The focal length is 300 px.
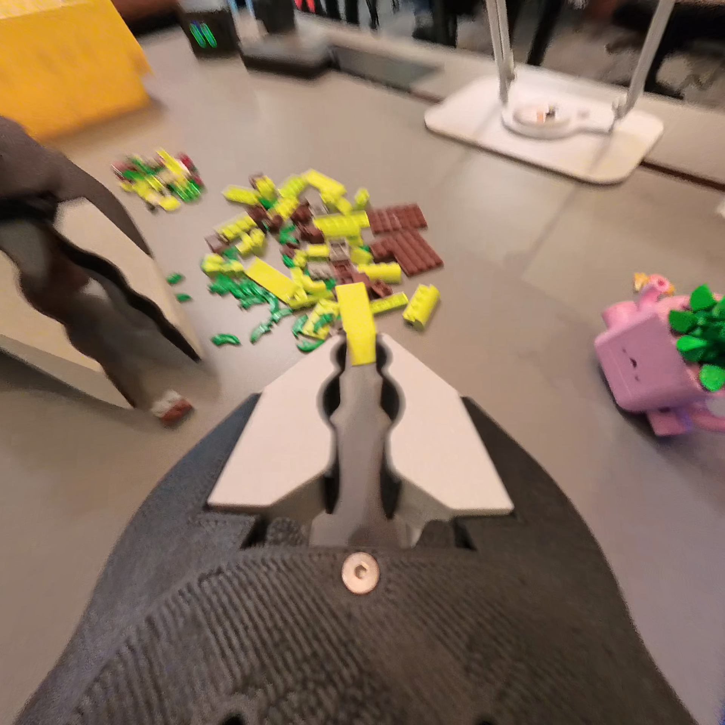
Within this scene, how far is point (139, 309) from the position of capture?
0.176 meters

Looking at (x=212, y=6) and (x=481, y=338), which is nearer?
(x=481, y=338)

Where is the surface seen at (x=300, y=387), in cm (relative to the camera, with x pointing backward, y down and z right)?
(-9.7, 0.8, -2.0)

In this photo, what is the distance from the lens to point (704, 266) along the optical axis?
23.0 cm

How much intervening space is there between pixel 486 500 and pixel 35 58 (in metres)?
0.589

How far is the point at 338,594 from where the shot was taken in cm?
4.7

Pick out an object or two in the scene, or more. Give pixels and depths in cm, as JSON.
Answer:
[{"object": "flat lime tile", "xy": [356, 321], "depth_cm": 15.9}, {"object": "yellow box", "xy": [67, 67], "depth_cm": 35.0}]

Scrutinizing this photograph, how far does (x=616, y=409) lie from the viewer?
0.574ft

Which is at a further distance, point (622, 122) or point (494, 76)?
point (494, 76)

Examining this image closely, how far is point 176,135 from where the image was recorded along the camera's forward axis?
370 mm

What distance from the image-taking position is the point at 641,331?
0.152 m

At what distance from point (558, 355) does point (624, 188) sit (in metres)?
0.216

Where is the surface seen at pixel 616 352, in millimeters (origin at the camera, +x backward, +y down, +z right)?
(-167, -5, 140)

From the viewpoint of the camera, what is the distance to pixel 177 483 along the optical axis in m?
0.068

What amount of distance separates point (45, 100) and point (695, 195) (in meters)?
0.692

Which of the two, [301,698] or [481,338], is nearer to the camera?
[301,698]

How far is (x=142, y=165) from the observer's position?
0.319 m

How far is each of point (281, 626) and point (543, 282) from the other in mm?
255
